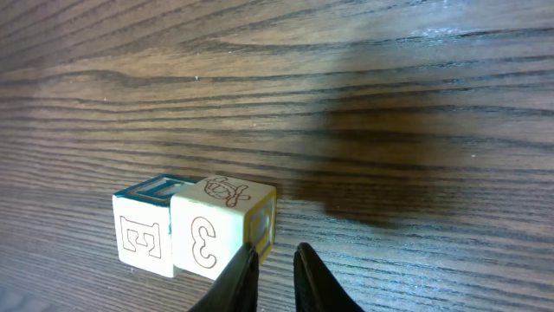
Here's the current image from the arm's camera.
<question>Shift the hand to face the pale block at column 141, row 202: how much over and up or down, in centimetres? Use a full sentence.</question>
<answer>Getting the TCP in line with the pale block at column 141, row 202 takes 5.1 cm to the left and 1.0 cm up.</answer>
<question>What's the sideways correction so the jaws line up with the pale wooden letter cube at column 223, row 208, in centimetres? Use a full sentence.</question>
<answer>The arm's lateral step to align the jaws with the pale wooden letter cube at column 223, row 208 is 1.7 cm to the left.</answer>
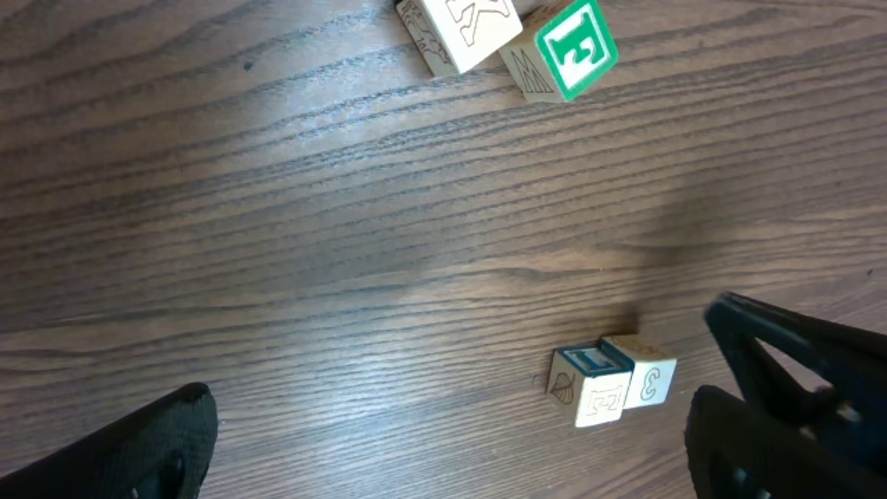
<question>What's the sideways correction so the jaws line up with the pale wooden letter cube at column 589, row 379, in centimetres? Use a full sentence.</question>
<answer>The arm's lateral step to align the jaws with the pale wooden letter cube at column 589, row 379 is 7.4 cm to the right.</answer>
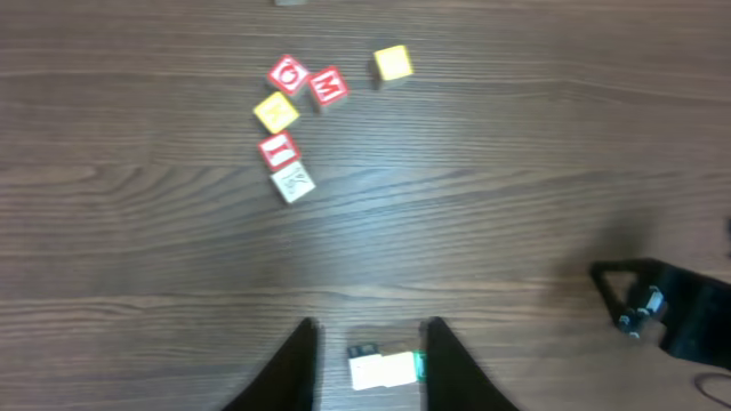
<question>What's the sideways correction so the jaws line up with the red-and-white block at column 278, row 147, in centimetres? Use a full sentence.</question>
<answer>The arm's lateral step to align the jaws with the red-and-white block at column 278, row 147 is 8.1 cm to the left.</answer>
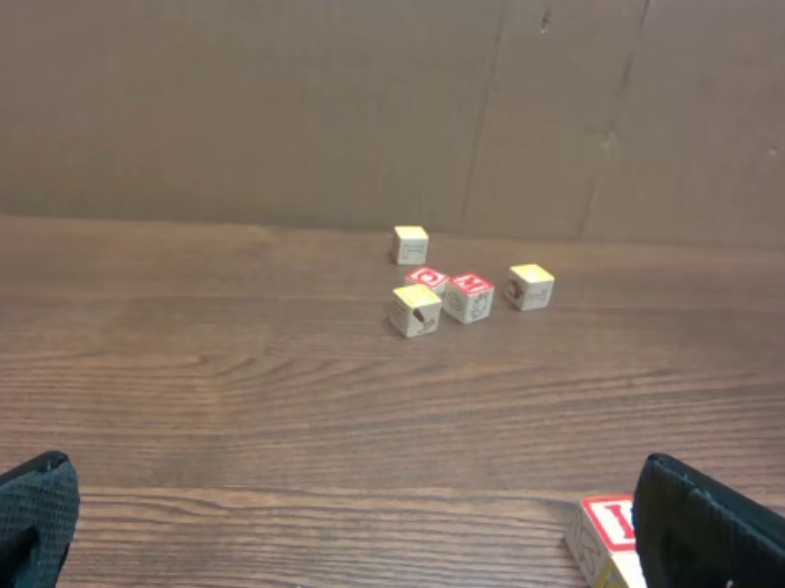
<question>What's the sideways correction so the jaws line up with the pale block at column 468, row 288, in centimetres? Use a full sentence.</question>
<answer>The arm's lateral step to align the jaws with the pale block at column 468, row 288 is 10.2 cm to the right.</answer>
